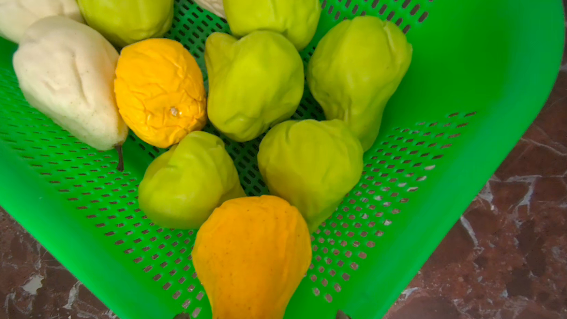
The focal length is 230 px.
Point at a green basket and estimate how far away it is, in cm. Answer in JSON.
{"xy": [484, 35], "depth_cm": 13.1}
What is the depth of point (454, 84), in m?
0.144
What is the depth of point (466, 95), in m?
0.136
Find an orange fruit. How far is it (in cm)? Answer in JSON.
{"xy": [159, 79], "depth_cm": 15.3}
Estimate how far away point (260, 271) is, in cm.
10.4
